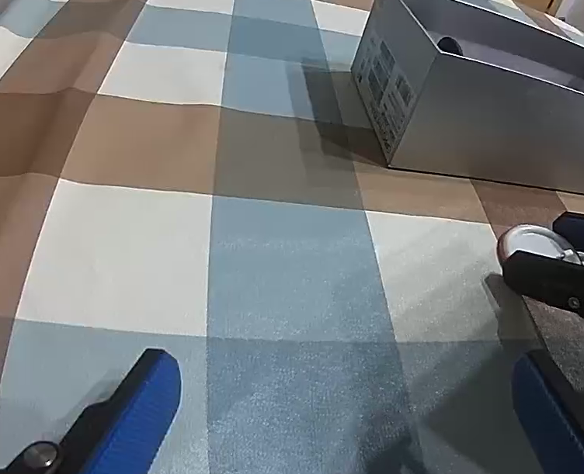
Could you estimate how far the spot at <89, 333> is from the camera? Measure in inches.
5.3 in
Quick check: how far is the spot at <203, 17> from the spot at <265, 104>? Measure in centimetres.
11.1 cm
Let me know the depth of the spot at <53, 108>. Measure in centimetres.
20.2 cm
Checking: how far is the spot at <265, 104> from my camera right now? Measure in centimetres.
23.8 cm
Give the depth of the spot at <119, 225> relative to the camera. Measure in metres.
0.165 m
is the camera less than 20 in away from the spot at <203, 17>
Yes
